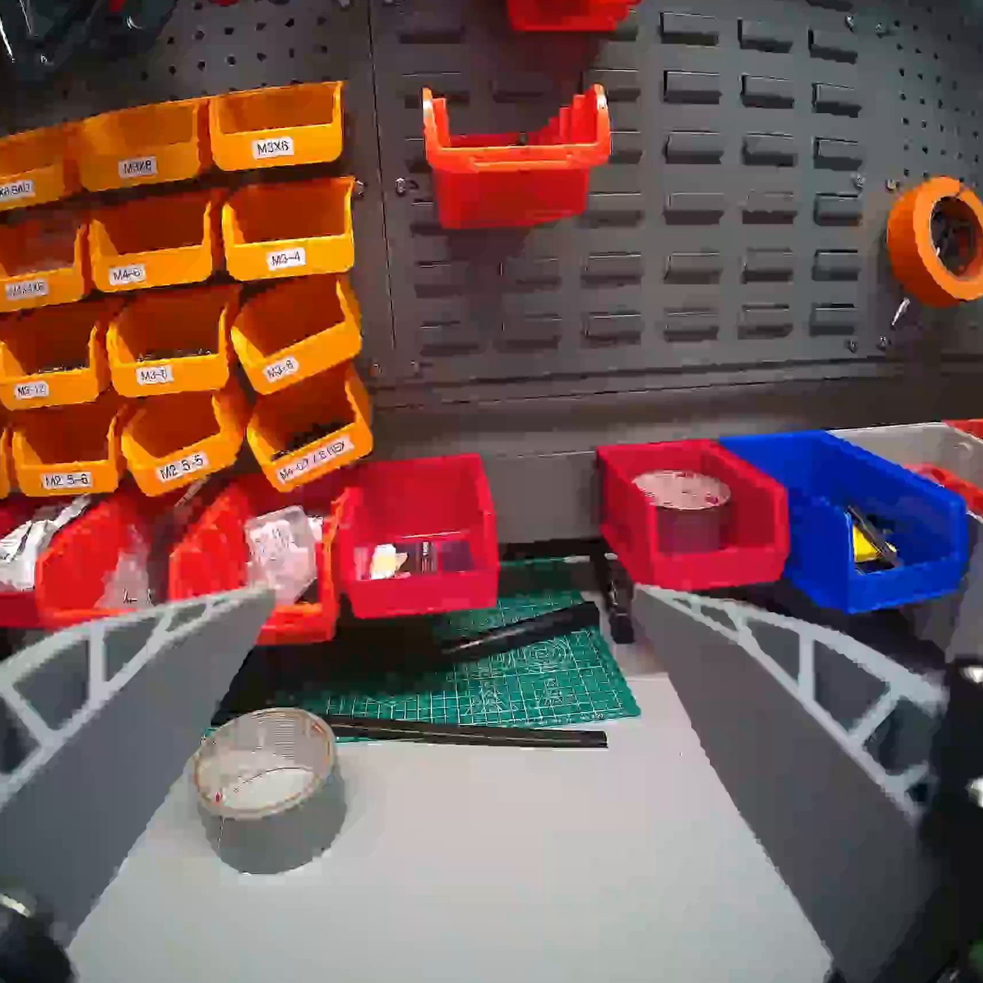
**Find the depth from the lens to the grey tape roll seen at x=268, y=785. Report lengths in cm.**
34.0 cm

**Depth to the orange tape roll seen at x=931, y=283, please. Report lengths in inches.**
17.1 in

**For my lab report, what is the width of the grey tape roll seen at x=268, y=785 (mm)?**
81 mm

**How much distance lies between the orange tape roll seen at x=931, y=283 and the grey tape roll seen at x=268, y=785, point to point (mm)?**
660 mm

